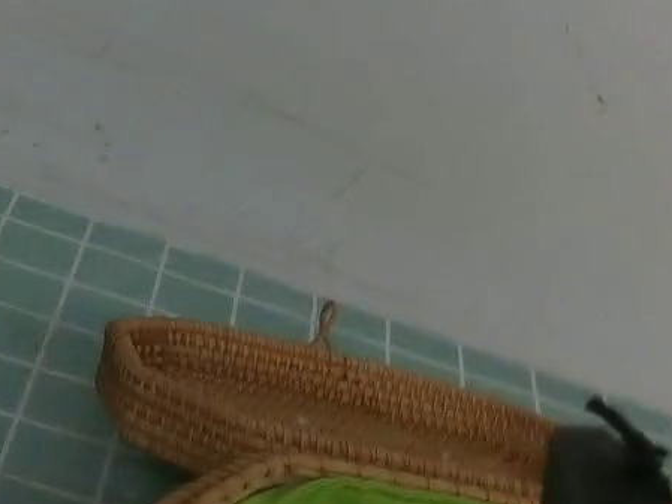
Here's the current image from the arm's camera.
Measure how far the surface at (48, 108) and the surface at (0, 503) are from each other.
Somewhere around 24.4 cm.
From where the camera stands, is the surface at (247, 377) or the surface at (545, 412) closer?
Closer: the surface at (247, 377)
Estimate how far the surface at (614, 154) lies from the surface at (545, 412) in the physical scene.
My estimate is 15.6 cm.
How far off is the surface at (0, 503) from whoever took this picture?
The camera is 59.2 cm from the surface at (0, 503).
